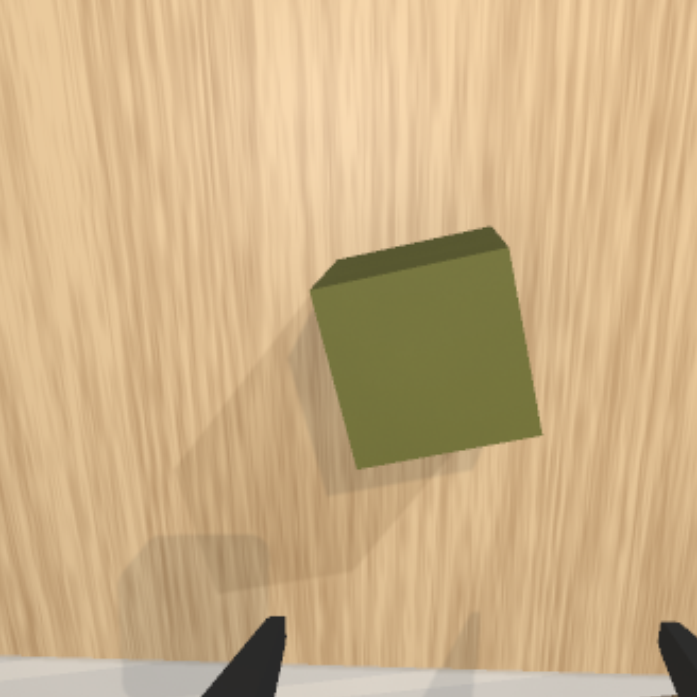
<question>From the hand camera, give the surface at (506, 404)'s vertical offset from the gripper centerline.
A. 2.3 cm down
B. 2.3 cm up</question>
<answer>B</answer>
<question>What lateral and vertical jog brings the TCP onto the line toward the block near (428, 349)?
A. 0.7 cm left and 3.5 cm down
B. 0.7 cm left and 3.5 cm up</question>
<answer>B</answer>
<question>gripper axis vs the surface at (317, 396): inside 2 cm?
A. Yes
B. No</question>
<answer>B</answer>
